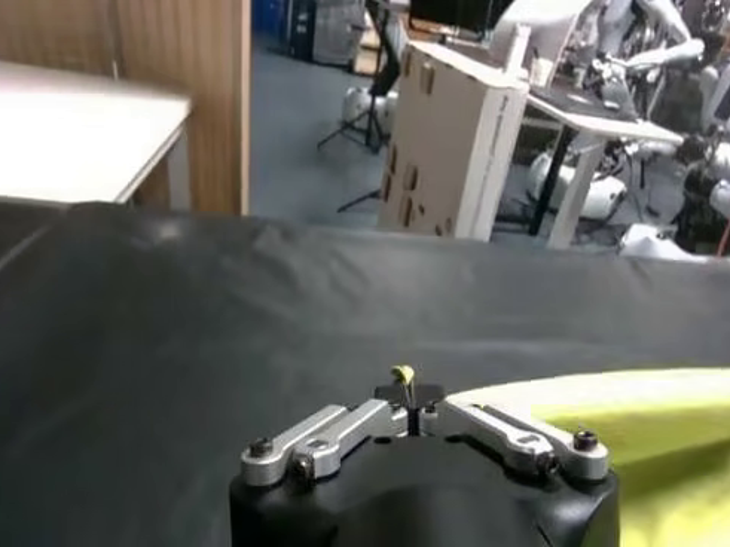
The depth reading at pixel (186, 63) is 1021 mm.
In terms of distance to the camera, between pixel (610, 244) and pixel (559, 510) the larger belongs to pixel (610, 244).
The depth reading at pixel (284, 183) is 2715 mm.
